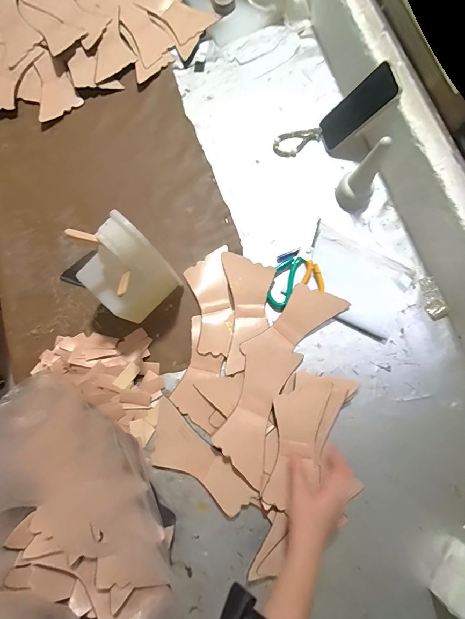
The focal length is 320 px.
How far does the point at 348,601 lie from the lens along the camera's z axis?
1.674 feet

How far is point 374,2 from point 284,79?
19.8 cm

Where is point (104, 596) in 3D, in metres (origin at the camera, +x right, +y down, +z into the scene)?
(-0.174, 0.392, 0.432)

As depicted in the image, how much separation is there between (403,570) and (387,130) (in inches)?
29.87

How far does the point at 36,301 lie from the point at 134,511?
41.2 centimetres

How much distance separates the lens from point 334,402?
0.539 metres

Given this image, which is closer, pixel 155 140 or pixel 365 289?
pixel 365 289

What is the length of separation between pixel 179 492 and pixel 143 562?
11.1cm

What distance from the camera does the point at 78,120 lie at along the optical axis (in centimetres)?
69.1

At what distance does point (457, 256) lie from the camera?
54.5 cm

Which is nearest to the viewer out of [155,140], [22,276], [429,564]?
[429,564]

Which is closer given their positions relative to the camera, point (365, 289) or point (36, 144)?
point (365, 289)

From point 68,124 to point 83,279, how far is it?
419 mm

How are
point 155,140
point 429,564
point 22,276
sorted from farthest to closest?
point 155,140
point 22,276
point 429,564

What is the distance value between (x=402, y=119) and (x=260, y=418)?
57.7 cm

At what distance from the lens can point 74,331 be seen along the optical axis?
0.588 meters

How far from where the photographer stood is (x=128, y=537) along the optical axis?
452 millimetres

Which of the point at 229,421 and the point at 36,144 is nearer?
the point at 229,421

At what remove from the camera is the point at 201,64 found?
712 millimetres

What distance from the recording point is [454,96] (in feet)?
1.655

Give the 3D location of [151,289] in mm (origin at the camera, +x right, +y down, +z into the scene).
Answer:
(-141, -35, 551)

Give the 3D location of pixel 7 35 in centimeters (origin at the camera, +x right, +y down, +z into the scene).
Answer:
(-51.6, -62.9, 72.8)

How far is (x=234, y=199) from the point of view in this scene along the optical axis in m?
0.653
